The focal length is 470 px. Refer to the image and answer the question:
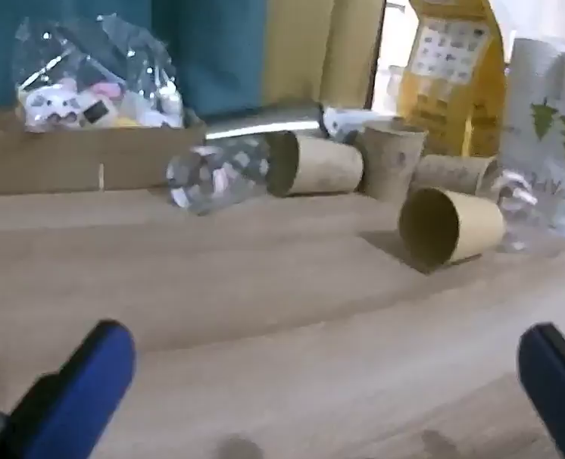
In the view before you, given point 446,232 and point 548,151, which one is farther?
point 548,151

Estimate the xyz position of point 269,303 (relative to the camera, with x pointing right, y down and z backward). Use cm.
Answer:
(-0.9, 5.0, -31.3)

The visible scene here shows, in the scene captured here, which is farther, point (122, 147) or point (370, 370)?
point (122, 147)

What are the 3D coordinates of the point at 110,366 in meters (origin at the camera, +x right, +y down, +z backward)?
(-0.040, 0.032, -0.100)

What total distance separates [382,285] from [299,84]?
34.2 centimetres

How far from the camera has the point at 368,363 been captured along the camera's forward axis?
0.857ft

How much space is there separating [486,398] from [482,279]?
0.151 m

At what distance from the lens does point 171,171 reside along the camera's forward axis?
445 mm

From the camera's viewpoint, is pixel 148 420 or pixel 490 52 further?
pixel 490 52

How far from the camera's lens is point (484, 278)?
0.368m

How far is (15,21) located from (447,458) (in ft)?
1.861

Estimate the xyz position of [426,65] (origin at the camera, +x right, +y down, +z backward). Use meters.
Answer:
(0.192, -0.222, -0.581)

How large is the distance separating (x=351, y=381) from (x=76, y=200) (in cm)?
32.6

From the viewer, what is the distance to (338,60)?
59.1cm

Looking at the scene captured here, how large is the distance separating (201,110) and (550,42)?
1.417 ft

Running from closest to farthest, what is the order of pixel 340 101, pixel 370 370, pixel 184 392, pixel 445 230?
pixel 184 392 → pixel 370 370 → pixel 445 230 → pixel 340 101

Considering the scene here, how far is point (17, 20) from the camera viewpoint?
0.430 metres

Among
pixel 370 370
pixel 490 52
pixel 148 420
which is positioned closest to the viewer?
pixel 148 420

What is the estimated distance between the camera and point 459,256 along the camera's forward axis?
36.0 cm

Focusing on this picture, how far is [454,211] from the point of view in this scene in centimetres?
38.2

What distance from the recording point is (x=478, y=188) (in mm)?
455

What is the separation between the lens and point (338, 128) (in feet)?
1.824

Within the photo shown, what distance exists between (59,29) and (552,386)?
0.541 m
